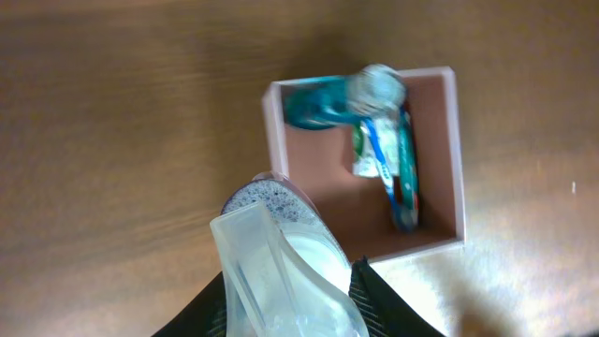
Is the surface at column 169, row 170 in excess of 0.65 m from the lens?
nope

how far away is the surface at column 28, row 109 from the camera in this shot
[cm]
31.9 cm

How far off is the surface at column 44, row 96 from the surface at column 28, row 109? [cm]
2.0 cm

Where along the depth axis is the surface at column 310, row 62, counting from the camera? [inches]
14.9 in

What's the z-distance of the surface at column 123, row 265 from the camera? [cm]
34.6 cm

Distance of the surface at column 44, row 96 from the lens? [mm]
321 mm

